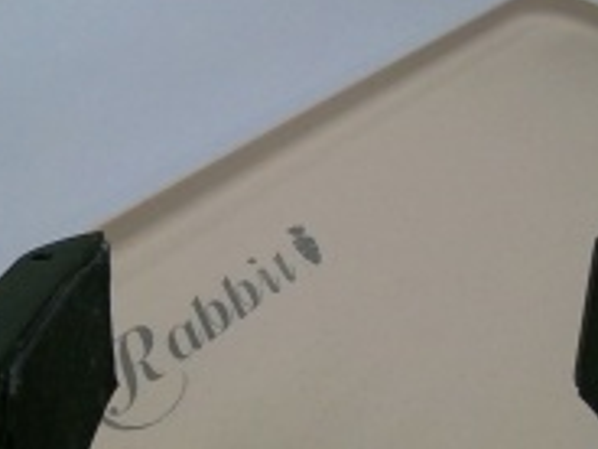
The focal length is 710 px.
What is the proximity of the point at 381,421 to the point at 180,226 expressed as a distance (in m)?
0.10

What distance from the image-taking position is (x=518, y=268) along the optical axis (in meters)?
0.26

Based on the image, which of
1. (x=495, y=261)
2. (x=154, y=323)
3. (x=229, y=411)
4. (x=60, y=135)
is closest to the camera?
(x=229, y=411)

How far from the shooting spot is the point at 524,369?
22.4 cm

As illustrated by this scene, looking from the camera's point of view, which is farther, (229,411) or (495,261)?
(495,261)

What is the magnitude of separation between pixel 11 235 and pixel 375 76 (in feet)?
0.57

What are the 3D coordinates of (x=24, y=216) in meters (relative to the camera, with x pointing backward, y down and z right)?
(-0.259, -0.003, -0.102)

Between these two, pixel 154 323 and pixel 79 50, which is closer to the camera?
pixel 154 323

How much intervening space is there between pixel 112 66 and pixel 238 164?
106 millimetres

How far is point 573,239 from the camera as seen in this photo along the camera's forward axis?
0.897ft

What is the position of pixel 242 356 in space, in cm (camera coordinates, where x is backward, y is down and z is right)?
(-21.6, 4.1, -1.8)

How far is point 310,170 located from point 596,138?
0.448 ft

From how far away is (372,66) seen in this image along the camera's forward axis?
0.36 meters

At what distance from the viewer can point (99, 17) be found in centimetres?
37.6

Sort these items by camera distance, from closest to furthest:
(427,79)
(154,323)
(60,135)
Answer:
(154,323) → (60,135) → (427,79)

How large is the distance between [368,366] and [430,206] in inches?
3.33

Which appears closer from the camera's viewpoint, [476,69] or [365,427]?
[365,427]

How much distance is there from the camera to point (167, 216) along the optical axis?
255mm

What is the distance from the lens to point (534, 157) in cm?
31.1

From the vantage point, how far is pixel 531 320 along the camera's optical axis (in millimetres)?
240

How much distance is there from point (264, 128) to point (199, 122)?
29 mm

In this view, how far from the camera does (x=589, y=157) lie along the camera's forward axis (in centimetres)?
31.5

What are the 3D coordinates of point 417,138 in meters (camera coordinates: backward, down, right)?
(-0.313, -0.037, 0.051)
